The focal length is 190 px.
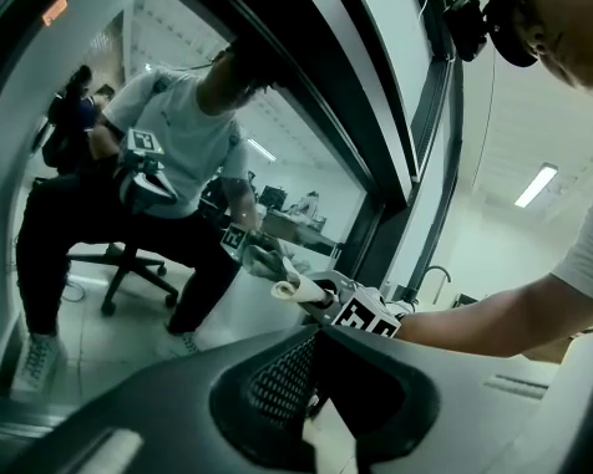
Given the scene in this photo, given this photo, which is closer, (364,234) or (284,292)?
(284,292)

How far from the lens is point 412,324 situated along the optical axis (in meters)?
0.265

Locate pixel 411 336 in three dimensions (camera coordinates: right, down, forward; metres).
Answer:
(0.187, 0.168, 0.256)

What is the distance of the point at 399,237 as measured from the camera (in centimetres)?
57.8

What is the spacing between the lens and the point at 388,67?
0.233m

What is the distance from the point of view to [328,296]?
34.2 cm

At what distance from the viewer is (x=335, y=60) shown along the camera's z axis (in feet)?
0.646

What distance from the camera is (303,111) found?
34.6cm

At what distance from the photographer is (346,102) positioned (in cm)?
27.1

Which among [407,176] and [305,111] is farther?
[407,176]

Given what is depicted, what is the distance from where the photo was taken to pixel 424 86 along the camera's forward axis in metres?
0.564

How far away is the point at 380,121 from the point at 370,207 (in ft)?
1.323

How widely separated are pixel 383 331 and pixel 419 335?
0.285 ft

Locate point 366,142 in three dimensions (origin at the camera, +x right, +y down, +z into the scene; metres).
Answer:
(0.147, -0.205, 0.359)

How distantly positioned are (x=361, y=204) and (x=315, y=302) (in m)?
0.467

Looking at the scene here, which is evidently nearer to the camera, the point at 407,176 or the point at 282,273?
the point at 282,273

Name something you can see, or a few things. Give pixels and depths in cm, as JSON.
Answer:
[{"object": "cloth", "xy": [290, 288], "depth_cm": 31.8}]
